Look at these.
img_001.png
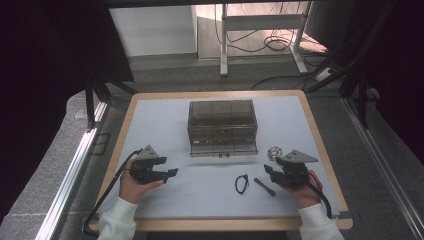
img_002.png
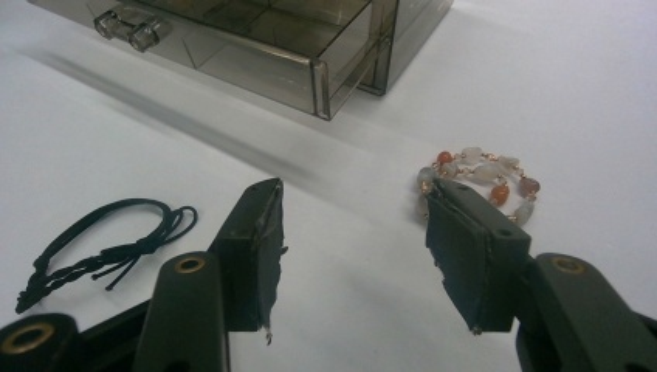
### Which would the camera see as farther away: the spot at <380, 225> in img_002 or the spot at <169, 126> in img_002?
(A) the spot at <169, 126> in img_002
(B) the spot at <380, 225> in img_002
(A) the spot at <169, 126> in img_002

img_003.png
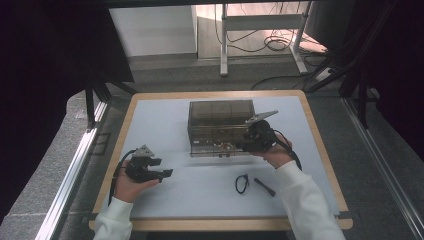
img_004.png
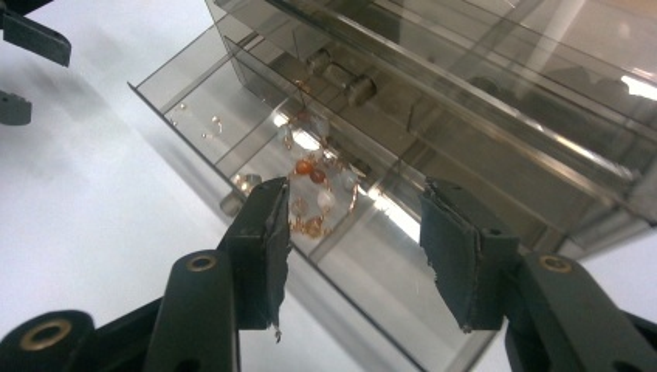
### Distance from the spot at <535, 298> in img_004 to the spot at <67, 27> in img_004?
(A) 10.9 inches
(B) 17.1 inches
(B) 17.1 inches

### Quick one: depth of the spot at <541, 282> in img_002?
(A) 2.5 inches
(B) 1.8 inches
(A) 2.5 inches

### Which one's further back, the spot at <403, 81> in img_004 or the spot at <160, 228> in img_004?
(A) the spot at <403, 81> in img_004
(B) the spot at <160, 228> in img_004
(B) the spot at <160, 228> in img_004

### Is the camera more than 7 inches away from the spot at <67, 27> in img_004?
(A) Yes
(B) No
(A) Yes

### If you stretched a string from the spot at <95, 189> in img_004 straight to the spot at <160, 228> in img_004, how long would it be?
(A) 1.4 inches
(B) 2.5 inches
(B) 2.5 inches

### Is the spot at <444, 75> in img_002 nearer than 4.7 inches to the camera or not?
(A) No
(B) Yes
(A) No

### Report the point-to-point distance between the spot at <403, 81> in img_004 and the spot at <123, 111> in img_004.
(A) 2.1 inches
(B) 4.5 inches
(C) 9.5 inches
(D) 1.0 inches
(C) 9.5 inches

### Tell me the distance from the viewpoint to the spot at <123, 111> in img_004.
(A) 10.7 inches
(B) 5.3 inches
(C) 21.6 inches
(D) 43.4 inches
(A) 10.7 inches

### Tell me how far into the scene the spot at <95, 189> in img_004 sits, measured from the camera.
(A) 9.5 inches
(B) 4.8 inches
(A) 9.5 inches

